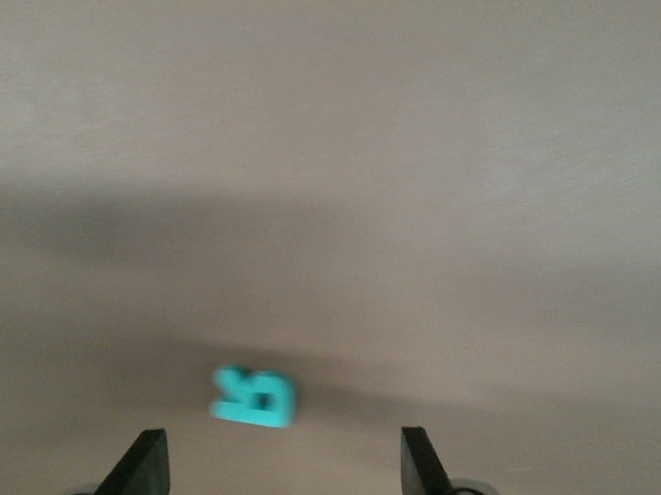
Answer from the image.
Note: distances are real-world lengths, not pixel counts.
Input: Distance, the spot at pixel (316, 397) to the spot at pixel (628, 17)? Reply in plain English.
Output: Close to 0.215 m.
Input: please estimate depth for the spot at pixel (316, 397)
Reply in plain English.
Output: 0.229 m or so.
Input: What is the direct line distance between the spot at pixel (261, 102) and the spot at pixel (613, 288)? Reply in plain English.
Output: I'd say 0.179 m.
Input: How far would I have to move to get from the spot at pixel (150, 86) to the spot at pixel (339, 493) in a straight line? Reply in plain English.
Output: Around 0.215 m, point to point.
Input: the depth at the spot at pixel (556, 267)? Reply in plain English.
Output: Maybe 0.218 m.
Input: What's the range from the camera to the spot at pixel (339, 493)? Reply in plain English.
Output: The camera is 0.234 m from the spot at pixel (339, 493).
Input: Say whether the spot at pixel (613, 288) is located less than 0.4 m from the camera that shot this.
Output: Yep
